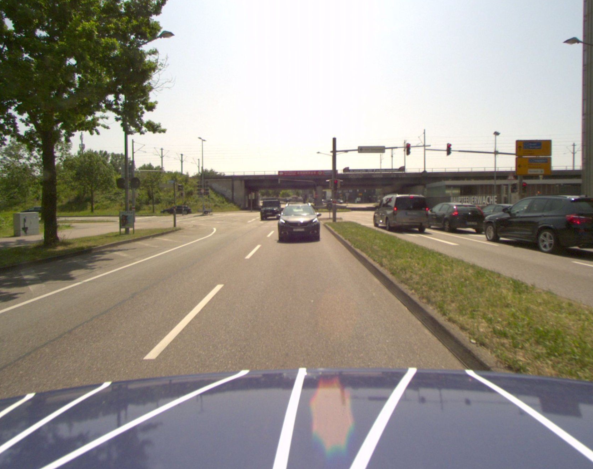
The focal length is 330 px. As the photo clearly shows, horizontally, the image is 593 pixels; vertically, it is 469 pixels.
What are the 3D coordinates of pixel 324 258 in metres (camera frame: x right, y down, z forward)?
(0.82, 0.67, 9.71)

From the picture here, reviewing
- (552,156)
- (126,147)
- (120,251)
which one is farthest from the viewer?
(552,156)

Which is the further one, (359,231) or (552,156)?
(552,156)

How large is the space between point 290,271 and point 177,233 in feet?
44.7

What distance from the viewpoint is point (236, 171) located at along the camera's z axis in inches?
2619

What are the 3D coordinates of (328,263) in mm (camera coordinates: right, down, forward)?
(874, 761, 8858)

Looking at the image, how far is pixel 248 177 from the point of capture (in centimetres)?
6625

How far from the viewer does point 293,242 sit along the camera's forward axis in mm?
13670

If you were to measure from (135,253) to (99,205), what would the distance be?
57.9 meters

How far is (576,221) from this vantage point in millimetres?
8232

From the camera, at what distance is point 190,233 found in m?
19.5

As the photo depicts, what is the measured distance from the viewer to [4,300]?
642cm

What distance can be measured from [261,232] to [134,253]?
7.58m

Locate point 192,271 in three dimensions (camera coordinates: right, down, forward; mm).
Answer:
(-2645, 926, 8473)

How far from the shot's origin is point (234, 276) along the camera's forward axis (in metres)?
7.74

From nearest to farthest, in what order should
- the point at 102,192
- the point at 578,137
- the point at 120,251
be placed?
the point at 120,251 → the point at 578,137 → the point at 102,192

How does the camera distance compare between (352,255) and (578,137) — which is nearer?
(352,255)

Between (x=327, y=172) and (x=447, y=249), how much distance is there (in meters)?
55.2

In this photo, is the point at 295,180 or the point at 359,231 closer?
the point at 359,231

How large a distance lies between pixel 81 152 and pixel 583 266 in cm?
7585

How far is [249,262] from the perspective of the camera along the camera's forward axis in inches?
373

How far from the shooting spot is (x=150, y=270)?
8.70 meters

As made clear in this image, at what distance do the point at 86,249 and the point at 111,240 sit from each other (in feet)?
10.3
